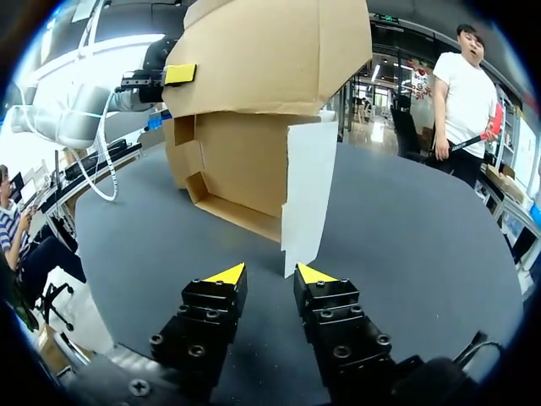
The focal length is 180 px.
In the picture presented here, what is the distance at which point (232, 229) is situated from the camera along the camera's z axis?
0.705 feet

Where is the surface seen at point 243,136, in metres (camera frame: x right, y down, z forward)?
(-0.033, -0.076, 0.191)

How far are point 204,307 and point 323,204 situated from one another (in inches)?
4.27

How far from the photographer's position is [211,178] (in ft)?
0.843

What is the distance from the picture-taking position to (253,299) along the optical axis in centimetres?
13.8

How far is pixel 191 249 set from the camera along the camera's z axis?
18.7 cm

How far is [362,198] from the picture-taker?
26.4 cm

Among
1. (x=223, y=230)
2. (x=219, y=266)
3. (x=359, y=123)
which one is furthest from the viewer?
(x=359, y=123)

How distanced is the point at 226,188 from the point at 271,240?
0.344 feet

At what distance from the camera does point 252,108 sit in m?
0.123

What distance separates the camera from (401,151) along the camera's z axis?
112.9 centimetres

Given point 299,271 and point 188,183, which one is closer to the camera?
point 299,271

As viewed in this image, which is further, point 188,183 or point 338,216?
point 188,183

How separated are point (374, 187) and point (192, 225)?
31.4 cm

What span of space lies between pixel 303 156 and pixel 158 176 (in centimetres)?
41.0

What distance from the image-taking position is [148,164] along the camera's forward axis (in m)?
0.466

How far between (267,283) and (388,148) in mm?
3796

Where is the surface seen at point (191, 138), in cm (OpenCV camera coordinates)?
(-12.1, -9.7, 23.3)

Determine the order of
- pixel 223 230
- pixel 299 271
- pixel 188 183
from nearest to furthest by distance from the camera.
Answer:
pixel 299 271 → pixel 223 230 → pixel 188 183

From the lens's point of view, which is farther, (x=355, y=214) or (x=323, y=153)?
(x=355, y=214)

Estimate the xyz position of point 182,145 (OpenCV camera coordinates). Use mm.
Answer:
(-144, -93, 248)

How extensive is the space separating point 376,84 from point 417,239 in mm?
5648

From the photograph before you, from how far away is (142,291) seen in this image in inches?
5.18
